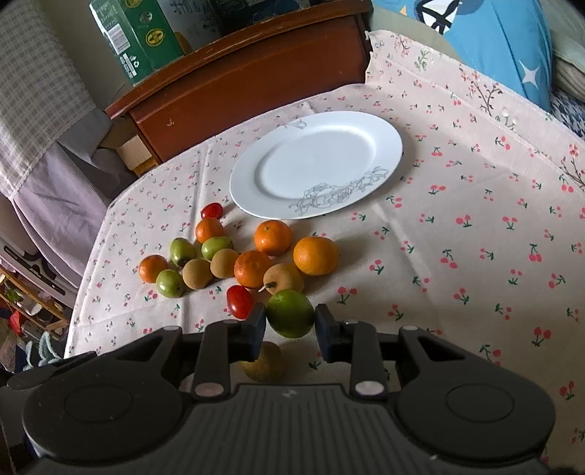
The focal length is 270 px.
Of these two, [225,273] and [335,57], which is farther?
[335,57]

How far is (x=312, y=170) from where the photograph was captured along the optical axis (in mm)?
296

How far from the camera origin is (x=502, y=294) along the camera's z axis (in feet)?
0.463

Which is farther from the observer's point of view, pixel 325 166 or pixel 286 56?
pixel 286 56

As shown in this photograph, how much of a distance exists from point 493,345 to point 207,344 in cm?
16.1

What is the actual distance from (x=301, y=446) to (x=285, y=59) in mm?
480

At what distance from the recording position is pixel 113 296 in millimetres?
289

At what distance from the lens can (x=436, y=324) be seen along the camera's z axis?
151mm

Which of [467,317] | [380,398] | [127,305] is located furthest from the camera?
[127,305]

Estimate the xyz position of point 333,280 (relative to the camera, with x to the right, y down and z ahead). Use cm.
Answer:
(3.4, 2.6, 20.3)

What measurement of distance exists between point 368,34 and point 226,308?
0.443 m

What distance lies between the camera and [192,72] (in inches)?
14.26

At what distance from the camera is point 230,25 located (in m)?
0.494

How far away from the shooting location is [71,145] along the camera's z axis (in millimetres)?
462

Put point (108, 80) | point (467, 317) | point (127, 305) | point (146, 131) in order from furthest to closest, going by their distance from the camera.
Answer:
point (108, 80)
point (146, 131)
point (127, 305)
point (467, 317)

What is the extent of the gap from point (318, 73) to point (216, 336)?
461 mm

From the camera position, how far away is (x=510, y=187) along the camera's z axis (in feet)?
0.609

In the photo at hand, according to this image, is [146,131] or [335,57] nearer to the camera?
[335,57]

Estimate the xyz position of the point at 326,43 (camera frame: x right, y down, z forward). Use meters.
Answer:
(0.062, -0.337, 0.359)

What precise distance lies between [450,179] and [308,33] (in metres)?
0.330

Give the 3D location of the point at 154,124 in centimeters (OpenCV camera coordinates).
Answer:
(-24.7, -22.2, 41.7)

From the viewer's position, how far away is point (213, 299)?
0.233 m

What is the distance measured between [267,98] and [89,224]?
1.785 feet
